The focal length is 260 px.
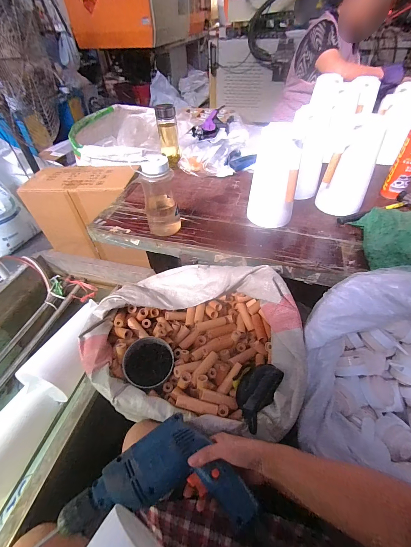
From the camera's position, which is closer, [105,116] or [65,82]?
[105,116]

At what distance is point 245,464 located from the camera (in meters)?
0.378

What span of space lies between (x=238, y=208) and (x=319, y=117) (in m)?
0.323

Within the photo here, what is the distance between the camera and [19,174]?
56.30 inches

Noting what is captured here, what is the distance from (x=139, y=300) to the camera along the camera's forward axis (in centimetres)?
62.1

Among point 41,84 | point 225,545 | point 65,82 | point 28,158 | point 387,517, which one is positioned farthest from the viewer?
point 65,82

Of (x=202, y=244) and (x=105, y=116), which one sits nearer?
(x=202, y=244)

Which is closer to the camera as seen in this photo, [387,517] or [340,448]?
[387,517]

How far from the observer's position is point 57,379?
0.603 meters

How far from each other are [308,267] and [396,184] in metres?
0.461

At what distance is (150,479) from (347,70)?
1.703 m

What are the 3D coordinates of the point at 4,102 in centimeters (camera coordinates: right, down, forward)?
(-77.5, -65.9, 100.0)

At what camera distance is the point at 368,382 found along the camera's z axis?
0.621 meters

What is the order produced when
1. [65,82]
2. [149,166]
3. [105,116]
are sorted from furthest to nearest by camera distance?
[65,82] → [105,116] → [149,166]

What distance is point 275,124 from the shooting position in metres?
0.627

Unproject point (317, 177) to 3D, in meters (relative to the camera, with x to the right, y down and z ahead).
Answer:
(0.350, -0.300, 0.810)

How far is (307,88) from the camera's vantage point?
137.1 cm

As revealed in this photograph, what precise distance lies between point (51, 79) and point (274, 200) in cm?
224.8

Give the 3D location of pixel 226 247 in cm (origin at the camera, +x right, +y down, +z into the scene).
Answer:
(5.7, -7.0, 69.4)

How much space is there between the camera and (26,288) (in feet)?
2.697

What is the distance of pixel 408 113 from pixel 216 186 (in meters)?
0.715

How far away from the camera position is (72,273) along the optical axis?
2.897 feet

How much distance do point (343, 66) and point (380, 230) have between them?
107.1 cm
